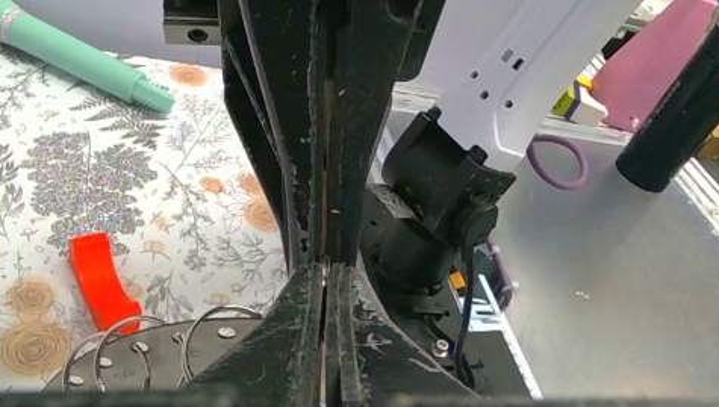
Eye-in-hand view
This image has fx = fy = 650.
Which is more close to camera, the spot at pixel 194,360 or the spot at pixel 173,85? the spot at pixel 194,360
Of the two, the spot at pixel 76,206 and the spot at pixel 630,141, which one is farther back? the spot at pixel 630,141
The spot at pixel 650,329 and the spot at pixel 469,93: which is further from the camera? the spot at pixel 650,329
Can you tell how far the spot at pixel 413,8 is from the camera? 14.3 cm
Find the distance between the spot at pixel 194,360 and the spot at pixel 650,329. 43.2 cm
